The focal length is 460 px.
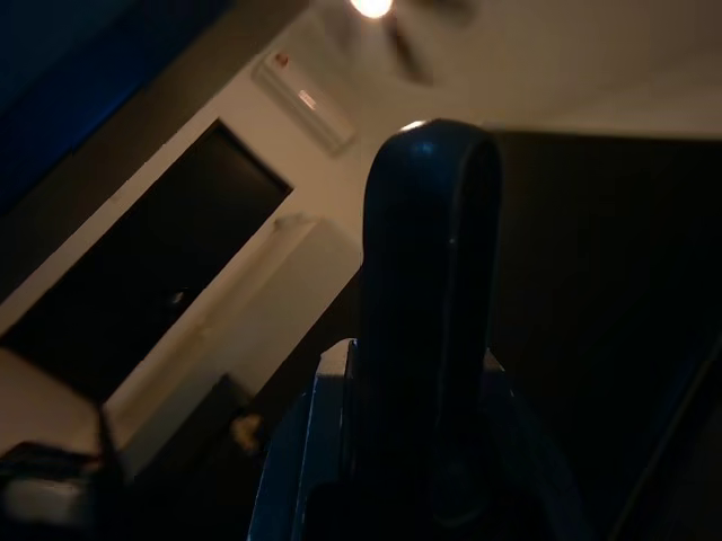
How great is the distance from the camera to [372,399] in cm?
6.5

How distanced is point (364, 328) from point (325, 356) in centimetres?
2.3

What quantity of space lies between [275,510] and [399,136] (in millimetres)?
56

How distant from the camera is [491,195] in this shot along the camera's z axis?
0.213 ft

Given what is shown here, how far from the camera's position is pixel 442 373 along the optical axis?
0.063 metres

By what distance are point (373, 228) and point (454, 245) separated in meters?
0.012

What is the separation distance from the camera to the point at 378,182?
0.065 m

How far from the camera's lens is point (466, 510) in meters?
0.063

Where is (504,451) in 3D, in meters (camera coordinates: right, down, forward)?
(0.021, 0.028, 0.067)

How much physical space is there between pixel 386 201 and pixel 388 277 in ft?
0.035

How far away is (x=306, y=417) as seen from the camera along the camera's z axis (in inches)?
2.92

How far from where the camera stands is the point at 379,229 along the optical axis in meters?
0.064

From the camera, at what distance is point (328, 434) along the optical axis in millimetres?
70

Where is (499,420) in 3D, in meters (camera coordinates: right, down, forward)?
(0.022, 0.025, 0.071)
